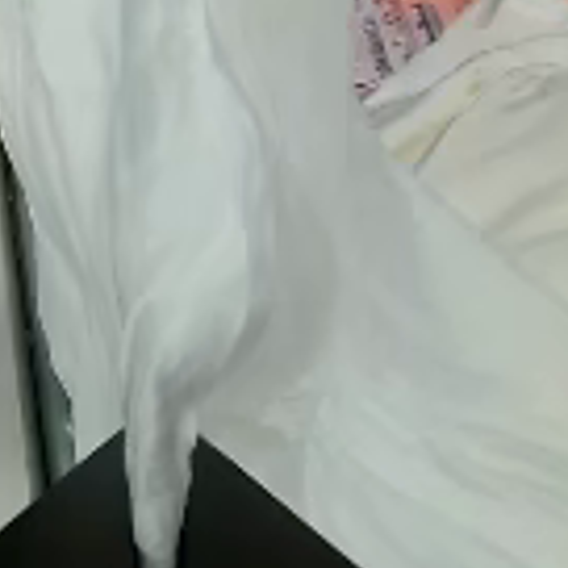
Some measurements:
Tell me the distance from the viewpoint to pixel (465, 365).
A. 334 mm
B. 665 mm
A. 334 mm
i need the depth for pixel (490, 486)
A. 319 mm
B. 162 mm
A. 319 mm
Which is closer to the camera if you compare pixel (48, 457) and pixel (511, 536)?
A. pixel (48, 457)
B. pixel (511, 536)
B. pixel (511, 536)
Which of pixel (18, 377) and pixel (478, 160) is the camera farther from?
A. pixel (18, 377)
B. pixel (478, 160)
A. pixel (18, 377)
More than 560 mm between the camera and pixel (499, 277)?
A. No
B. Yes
A. No
